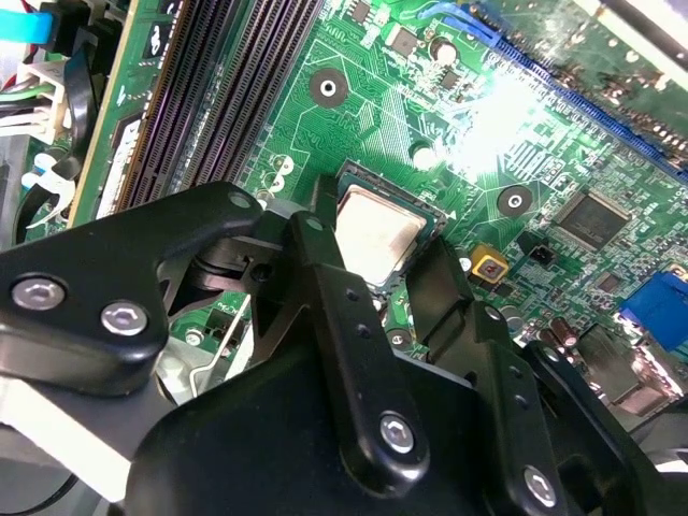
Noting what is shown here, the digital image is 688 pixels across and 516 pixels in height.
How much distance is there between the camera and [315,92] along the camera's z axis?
5.24 inches

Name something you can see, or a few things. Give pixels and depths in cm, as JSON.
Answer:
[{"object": "cpu", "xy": [382, 242], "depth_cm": 15.3}]

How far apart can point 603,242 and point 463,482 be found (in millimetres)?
123

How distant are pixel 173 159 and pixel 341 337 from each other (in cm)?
9.6

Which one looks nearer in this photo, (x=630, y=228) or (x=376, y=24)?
(x=376, y=24)

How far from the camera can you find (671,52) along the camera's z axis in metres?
0.06

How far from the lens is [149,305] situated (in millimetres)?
68

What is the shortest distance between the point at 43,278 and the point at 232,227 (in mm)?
42

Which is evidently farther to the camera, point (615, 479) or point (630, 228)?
point (630, 228)

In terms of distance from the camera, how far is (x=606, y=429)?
9.9cm

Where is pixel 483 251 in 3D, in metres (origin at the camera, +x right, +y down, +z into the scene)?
(0.051, -0.002, 0.155)

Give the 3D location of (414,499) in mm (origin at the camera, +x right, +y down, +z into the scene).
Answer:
(11, 36, 62)

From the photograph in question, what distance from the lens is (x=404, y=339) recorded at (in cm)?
18.4

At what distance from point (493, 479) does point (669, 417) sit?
0.09 meters

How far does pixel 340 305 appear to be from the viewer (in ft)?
0.28

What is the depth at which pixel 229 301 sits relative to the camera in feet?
0.57

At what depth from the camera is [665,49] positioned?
0.06 meters

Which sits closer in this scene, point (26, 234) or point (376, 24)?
point (376, 24)
